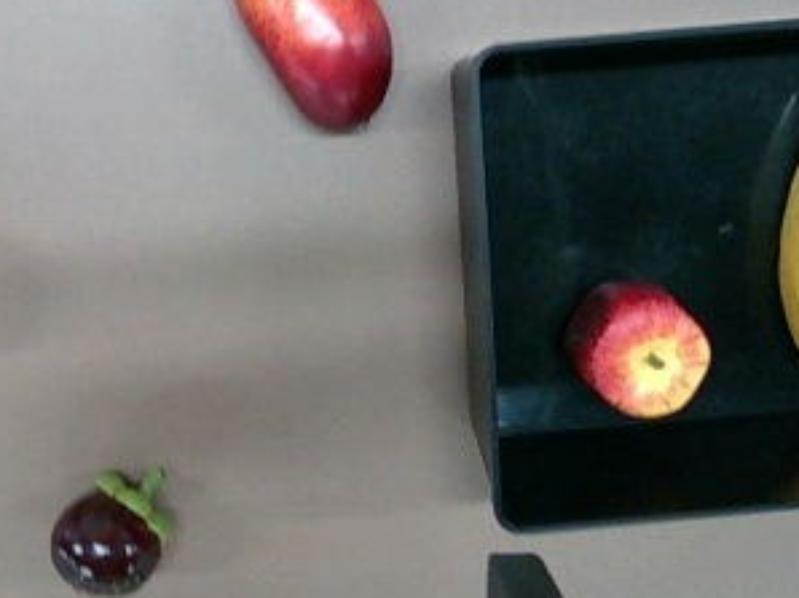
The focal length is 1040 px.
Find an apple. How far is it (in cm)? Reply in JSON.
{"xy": [636, 352], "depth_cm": 53.8}
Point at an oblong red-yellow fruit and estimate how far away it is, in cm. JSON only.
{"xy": [312, 14], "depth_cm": 51.5}
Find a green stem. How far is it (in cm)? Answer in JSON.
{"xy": [119, 489], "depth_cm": 58.7}
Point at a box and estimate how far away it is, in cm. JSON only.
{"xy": [644, 138], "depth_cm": 58.3}
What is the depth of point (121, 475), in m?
0.61
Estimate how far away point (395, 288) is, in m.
0.59
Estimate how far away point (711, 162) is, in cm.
58.6
